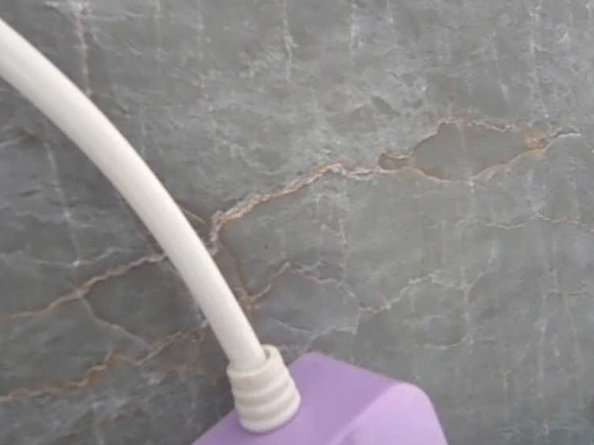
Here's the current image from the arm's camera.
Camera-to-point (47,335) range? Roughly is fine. 10 centimetres
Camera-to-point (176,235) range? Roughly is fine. 10 centimetres
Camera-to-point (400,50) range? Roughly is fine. 15 centimetres
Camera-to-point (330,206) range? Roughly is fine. 14 centimetres
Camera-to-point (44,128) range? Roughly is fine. 10 centimetres
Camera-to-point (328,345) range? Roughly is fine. 14 centimetres
